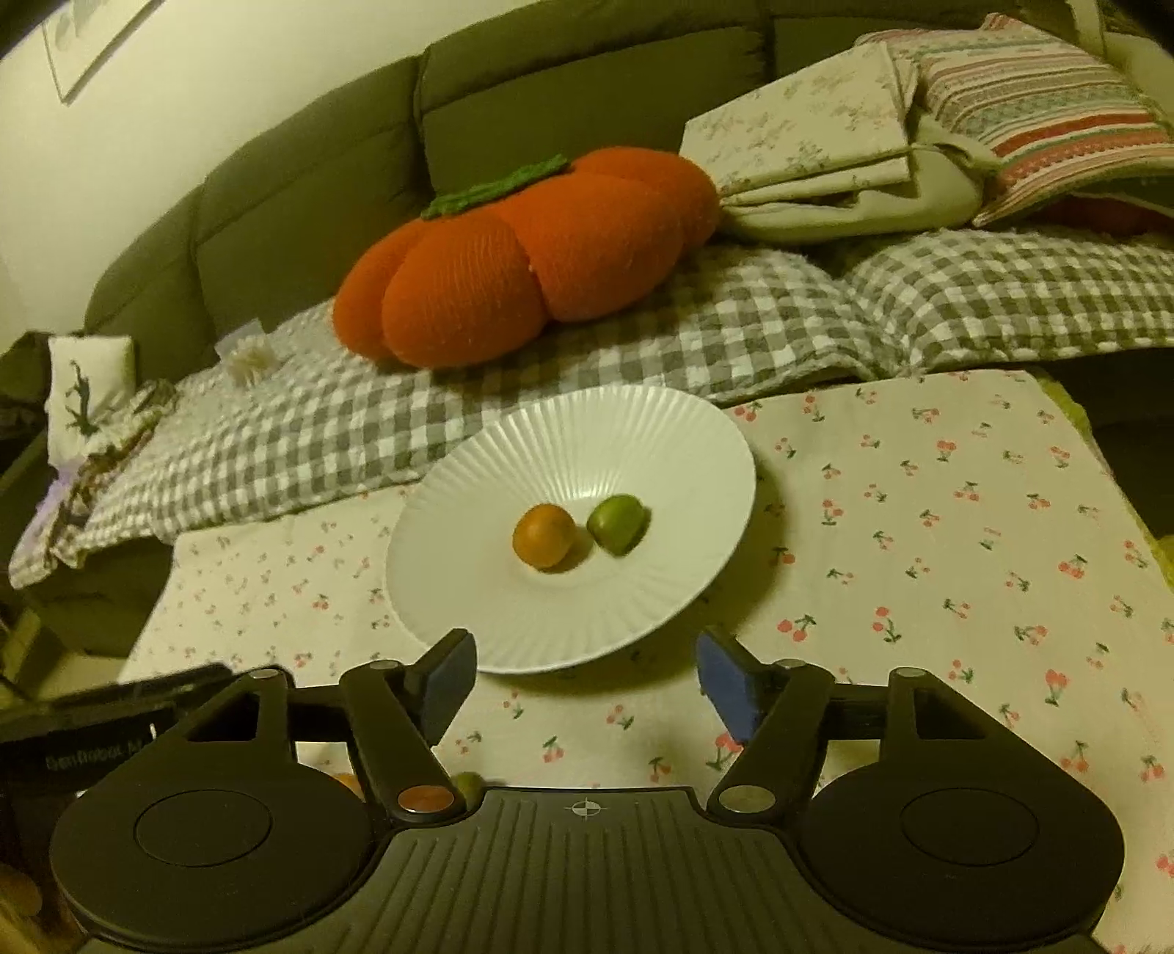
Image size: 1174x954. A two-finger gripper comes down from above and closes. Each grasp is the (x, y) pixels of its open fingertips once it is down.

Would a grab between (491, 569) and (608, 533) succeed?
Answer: No

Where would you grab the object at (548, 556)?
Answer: [[505, 552], [597, 558]]

